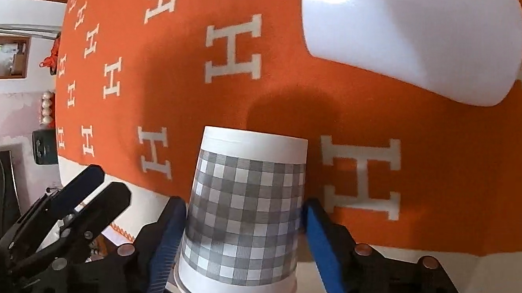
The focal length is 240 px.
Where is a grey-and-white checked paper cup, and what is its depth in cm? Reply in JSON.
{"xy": [236, 266], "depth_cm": 9.7}
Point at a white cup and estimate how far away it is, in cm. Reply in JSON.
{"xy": [408, 10], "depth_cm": 5.8}
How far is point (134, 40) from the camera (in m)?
0.226
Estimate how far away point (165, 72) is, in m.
0.200
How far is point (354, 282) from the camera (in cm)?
6.5
